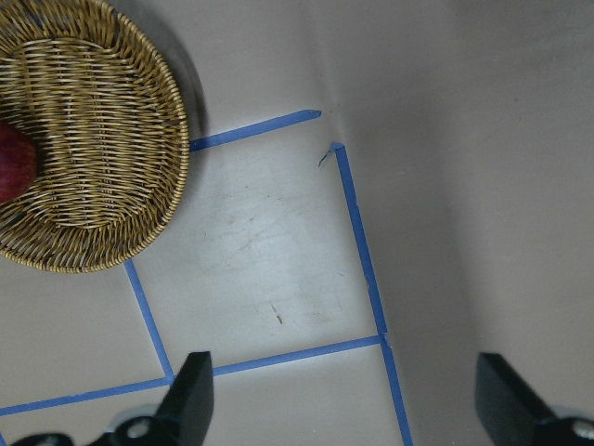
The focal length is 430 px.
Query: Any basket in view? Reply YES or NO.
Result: YES.
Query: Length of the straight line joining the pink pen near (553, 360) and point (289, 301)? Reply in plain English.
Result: I don't see a pink pen.
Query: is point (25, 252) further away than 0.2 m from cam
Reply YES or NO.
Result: YES.
